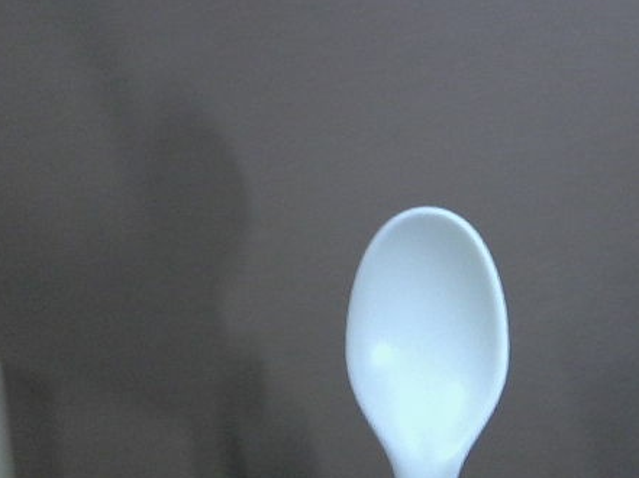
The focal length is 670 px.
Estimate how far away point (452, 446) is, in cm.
13.6
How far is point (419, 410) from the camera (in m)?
0.138
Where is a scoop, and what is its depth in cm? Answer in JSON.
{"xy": [426, 341], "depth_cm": 14.1}
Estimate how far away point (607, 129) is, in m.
0.232
